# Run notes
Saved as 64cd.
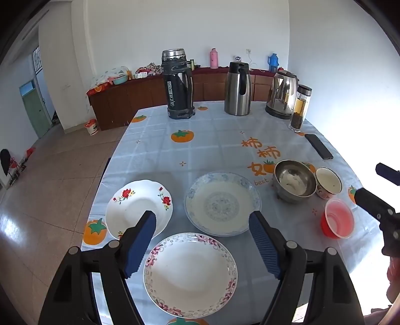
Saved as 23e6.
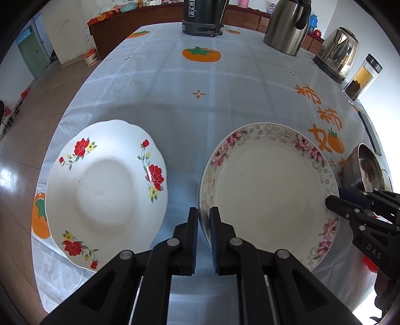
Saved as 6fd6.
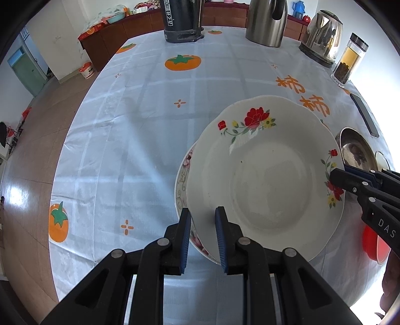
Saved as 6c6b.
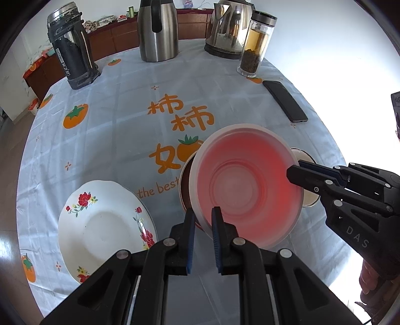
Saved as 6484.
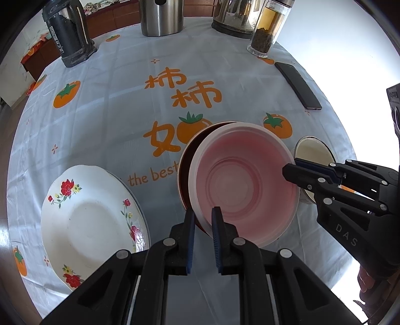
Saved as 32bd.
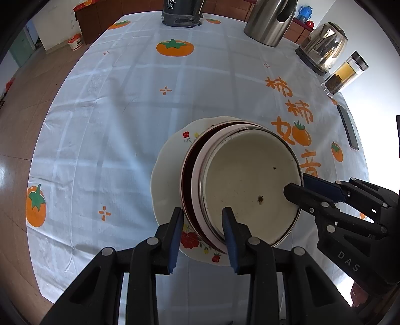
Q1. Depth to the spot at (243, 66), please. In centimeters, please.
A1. 28.3

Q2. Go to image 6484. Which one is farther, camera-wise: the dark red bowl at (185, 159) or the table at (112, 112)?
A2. table

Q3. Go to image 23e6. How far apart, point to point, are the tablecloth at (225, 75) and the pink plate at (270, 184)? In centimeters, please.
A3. 22.0

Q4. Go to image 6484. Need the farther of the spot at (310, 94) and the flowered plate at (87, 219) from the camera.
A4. spot at (310, 94)

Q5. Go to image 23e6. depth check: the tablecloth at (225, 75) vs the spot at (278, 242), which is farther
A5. tablecloth at (225, 75)

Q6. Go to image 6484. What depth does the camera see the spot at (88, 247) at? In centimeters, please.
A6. 14.8

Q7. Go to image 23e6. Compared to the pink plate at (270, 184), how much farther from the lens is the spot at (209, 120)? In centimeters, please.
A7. 4.4

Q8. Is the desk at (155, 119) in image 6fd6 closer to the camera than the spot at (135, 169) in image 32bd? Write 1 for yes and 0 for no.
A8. 0

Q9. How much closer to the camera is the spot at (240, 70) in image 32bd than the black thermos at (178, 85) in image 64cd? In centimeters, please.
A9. 29.3

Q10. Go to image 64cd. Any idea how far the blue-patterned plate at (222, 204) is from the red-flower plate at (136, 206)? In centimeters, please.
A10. 22.0

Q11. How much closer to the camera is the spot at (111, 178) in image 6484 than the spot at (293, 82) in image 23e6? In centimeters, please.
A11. 11.7

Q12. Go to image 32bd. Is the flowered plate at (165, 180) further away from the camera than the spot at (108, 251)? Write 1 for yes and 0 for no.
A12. 1

